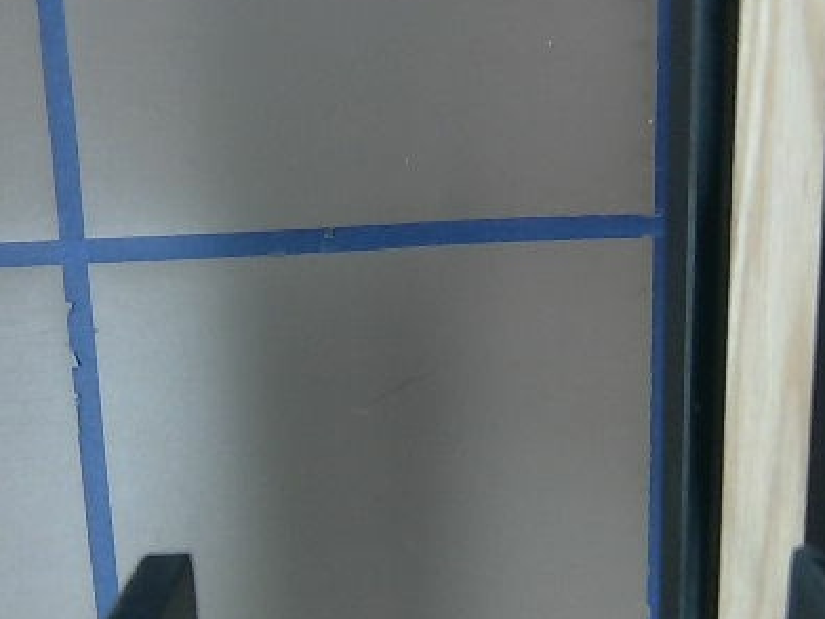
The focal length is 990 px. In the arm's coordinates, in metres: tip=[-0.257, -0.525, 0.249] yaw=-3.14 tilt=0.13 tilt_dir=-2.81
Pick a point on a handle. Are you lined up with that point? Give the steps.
Handle: pixel (697, 363)
Where the gripper would land: (388, 331)
Gap right in the picture ≈ 0.033 m
Gap up in the picture ≈ 0.035 m (measured in the arm's xy plane; from this camera angle, the point appears below the landing spot)
Picture right, in the arm's axes = (cos(yaw), sin(yaw)) = (cos(-3.14), sin(-3.14)) = (-1.000, -0.002)
Picture up, in the arm's axes = (-sin(yaw), cos(yaw)) = (0.002, -1.000)
Move = gap right × picture right + gap up × picture up = 0.033 × (-1.000, -0.002) + 0.035 × (0.002, -1.000) = (-0.033, -0.035) m
Target = tip + move = (-0.257, -0.525) + (-0.033, -0.035) = (-0.290, -0.560) m
Length of the move = √((-0.033)² + (-0.035)²) = 0.048 m
Lined up (within 0.02 m)? 0.048 ≥ 0.02, so no
